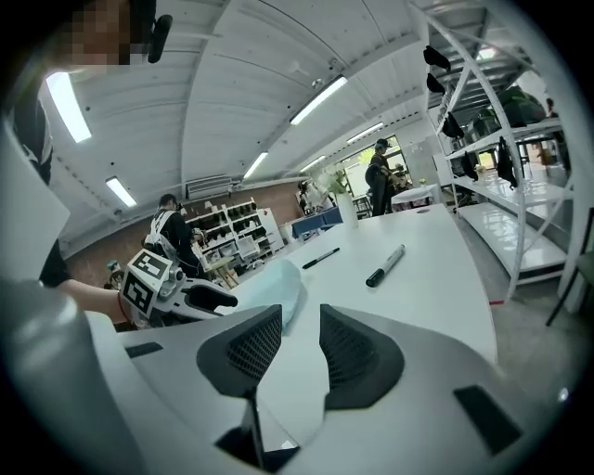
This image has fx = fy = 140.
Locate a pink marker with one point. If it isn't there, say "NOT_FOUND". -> NOT_FOUND
What is the depth value of the pen @ 321,258, in mm? If it isn't there, say "NOT_FOUND". -> Roughly 430 mm
Depth check: which is nearer the camera, the point at 276,362 or the point at 380,282? -> The point at 276,362
In the actual world, the point at 357,281 is how far from the point at 315,150, in mm? -> Roughly 4949 mm
